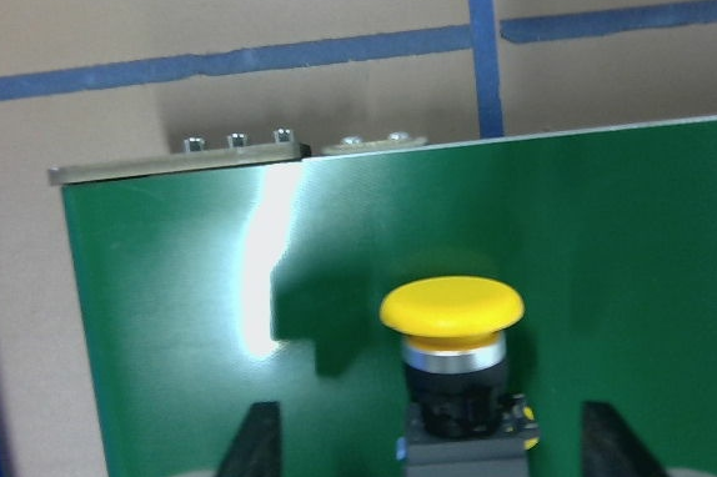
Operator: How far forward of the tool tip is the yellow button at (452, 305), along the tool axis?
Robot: The yellow button at (452, 305): 1.1 centimetres.
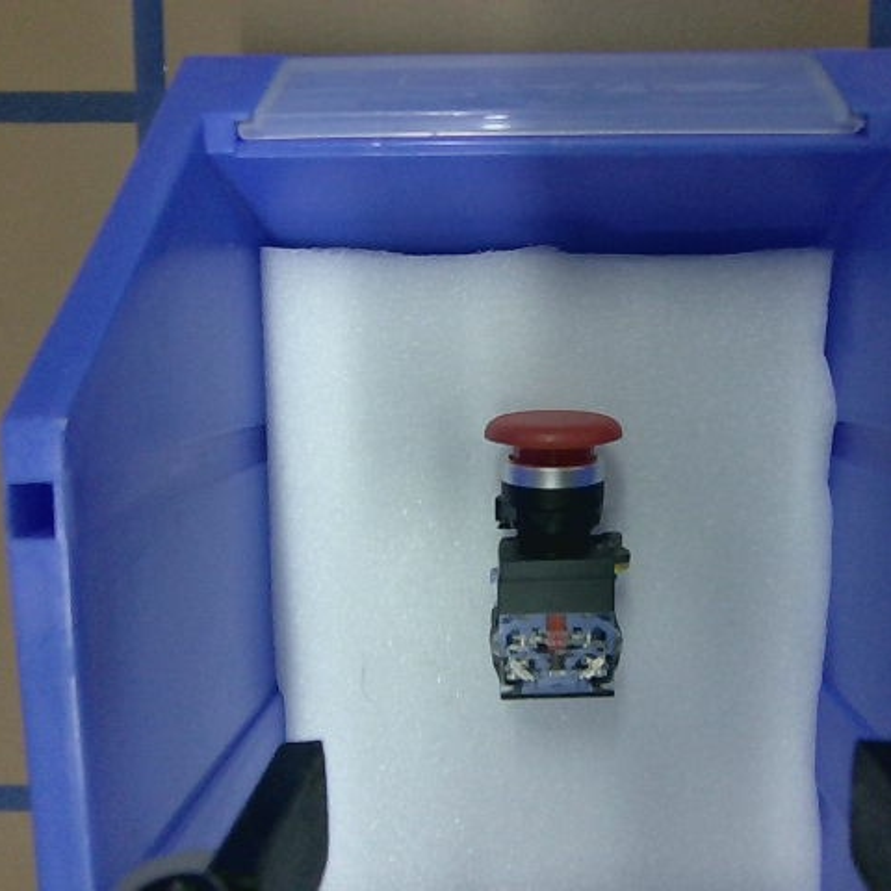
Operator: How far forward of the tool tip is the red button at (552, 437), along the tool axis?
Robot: The red button at (552, 437): 7.4 centimetres.
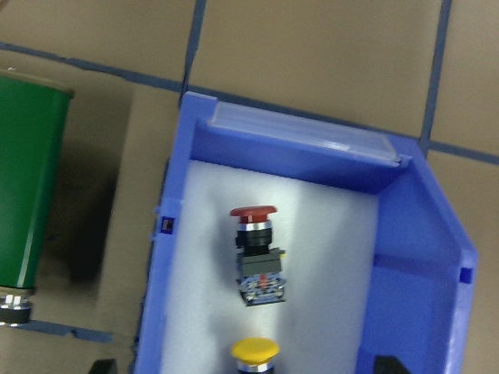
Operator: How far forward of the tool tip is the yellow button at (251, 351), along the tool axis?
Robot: The yellow button at (251, 351): 16.6 centimetres.
